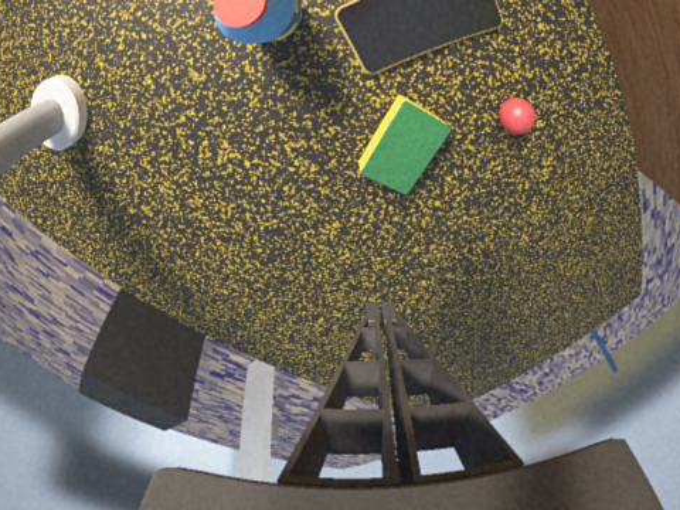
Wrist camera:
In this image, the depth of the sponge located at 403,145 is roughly 0.282 m.
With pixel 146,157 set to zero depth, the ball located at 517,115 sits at -0.047 m.
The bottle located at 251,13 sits 0.133 m from the camera.
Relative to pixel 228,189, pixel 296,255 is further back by 0.069 m.
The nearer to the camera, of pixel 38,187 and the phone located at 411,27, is the phone located at 411,27.
